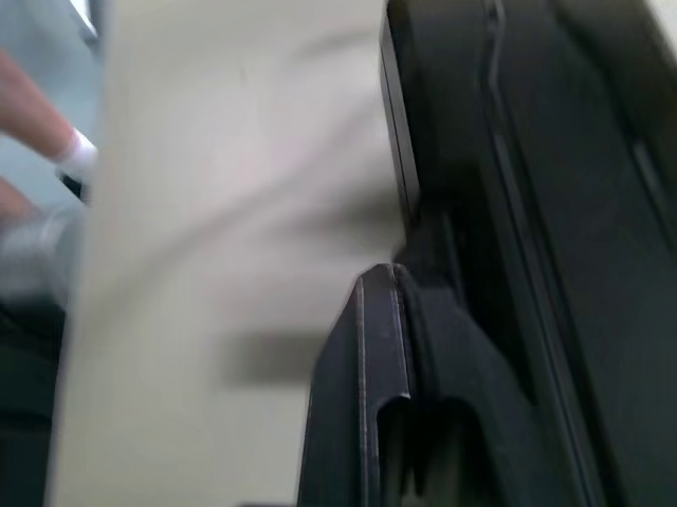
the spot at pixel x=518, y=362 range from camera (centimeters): 7.4
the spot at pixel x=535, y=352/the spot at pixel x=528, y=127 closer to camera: spot at pixel x=535, y=352
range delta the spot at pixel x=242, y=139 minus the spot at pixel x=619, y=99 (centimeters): 4.8
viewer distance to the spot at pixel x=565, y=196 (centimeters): 8.8
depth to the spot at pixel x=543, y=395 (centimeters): 7.1
